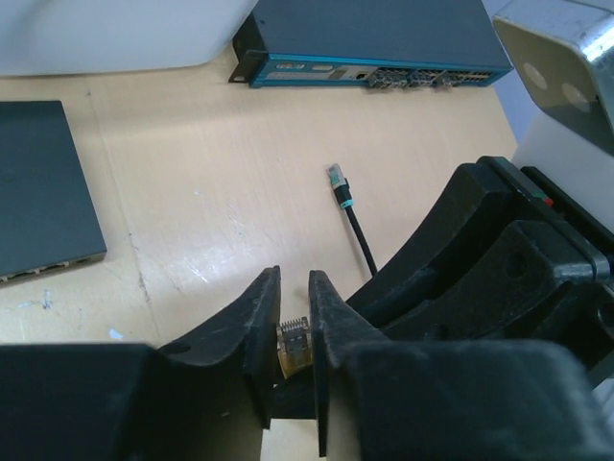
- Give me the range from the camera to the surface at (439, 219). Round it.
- about 13cm
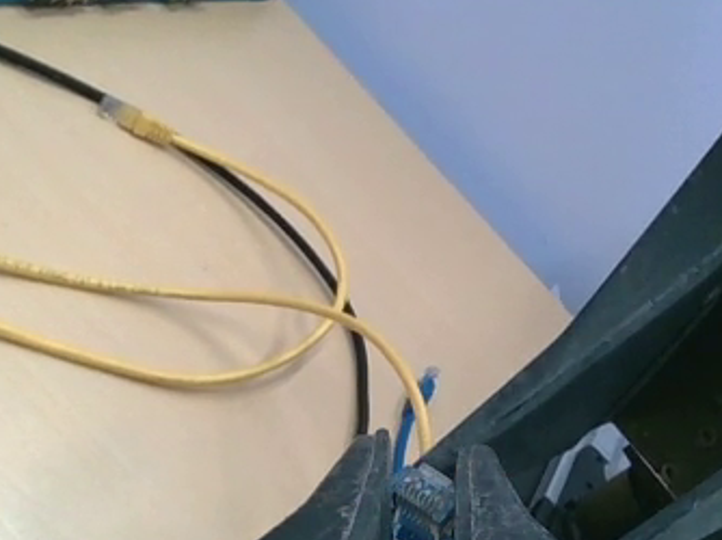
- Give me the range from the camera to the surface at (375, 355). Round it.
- about 54cm
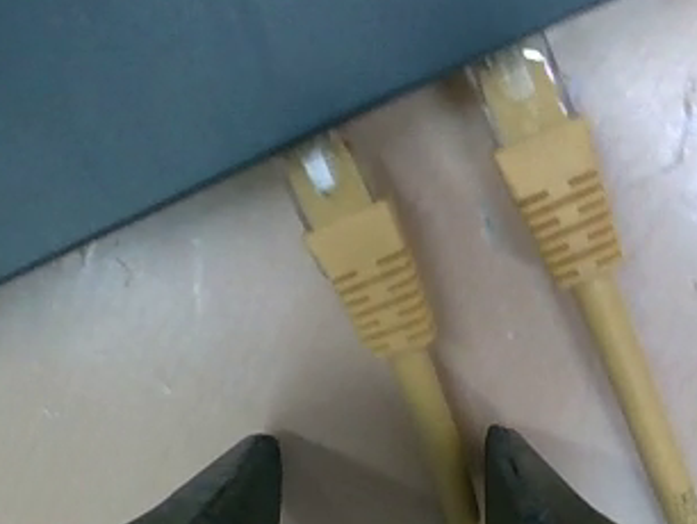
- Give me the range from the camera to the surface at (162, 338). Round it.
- about 15cm
